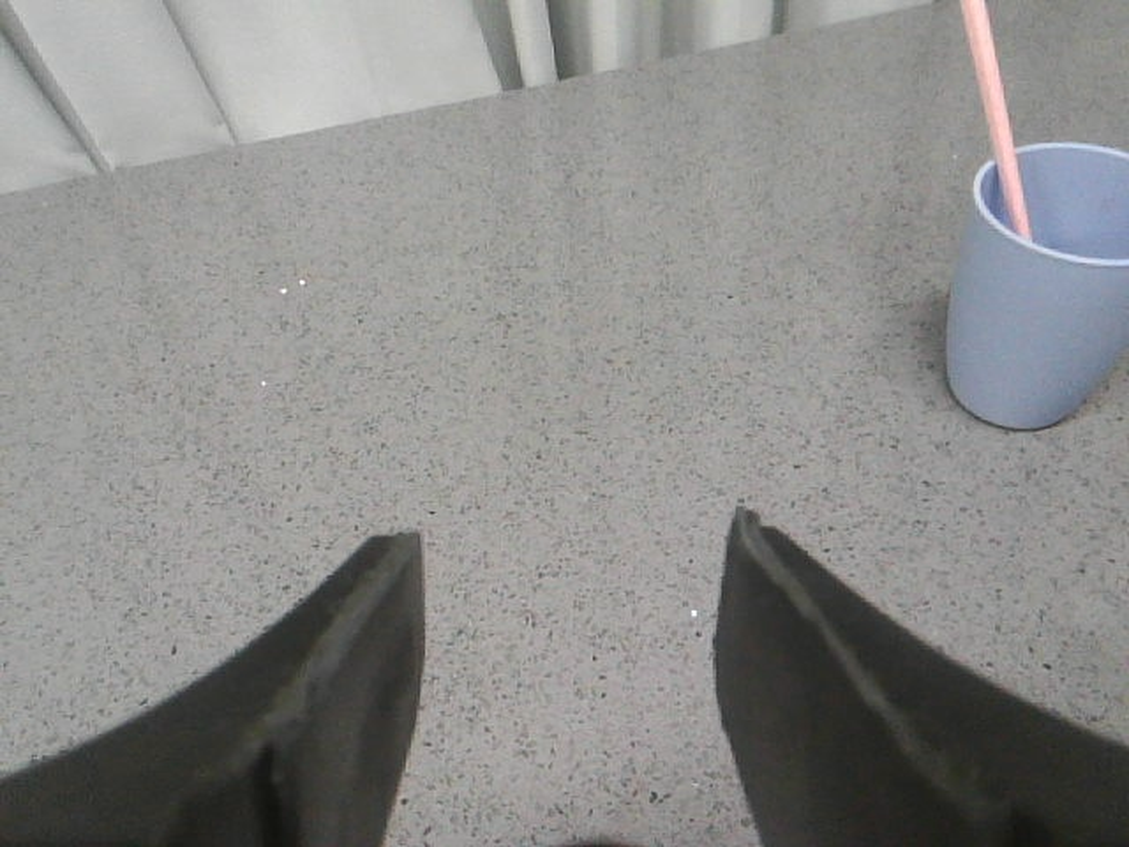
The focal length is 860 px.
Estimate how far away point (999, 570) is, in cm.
34.1
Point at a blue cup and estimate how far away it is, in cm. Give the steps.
Pixel: (1036, 336)
Edge pixels: (1037, 145), (1037, 427)
Size in the image = 427 - 145 = 282 px
Physical size: about 11.9 cm
Depth = focal length * physical size / size in the image = 860 * 11.9 / 282 = 36.3 cm
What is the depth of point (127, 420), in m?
0.441
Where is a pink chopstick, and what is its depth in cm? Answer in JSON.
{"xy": [978, 27], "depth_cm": 32.0}
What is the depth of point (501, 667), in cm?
33.1
